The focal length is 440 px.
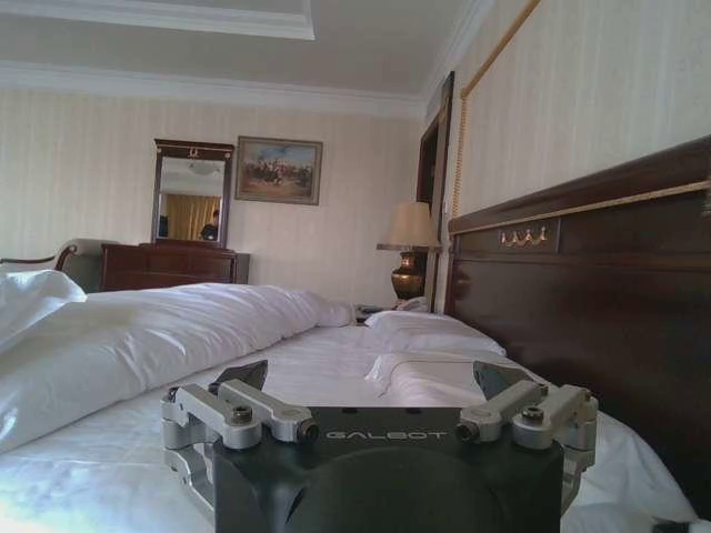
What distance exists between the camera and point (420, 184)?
3955 mm

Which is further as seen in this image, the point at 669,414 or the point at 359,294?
the point at 359,294

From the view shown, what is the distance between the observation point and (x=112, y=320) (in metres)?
1.01

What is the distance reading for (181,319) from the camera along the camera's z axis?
1182mm

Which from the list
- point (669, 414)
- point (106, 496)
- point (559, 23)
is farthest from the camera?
point (559, 23)

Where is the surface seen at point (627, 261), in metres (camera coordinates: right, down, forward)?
(0.586, -0.017, 0.915)

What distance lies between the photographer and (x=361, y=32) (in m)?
2.97

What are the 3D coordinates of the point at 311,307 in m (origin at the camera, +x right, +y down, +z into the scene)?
(-0.161, 0.156, 1.813)

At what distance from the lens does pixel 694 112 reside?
0.80 meters

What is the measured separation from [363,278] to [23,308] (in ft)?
11.12

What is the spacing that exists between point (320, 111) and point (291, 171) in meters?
0.62

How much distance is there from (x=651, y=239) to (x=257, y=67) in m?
3.52

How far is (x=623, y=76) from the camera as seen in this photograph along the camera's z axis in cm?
102.1

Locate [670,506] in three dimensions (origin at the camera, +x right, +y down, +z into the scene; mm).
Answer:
(474, 353, 640)

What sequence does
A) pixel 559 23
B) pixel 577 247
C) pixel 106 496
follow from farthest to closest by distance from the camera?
1. pixel 559 23
2. pixel 577 247
3. pixel 106 496

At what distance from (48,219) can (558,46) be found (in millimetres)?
4421

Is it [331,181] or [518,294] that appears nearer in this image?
[518,294]

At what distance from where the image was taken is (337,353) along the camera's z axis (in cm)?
162.2

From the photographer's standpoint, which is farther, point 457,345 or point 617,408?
point 457,345

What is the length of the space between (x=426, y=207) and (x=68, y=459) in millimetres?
2399

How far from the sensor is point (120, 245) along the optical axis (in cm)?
362.1

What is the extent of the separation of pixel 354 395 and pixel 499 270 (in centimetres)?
81.6

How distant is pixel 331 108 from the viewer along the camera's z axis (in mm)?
4034
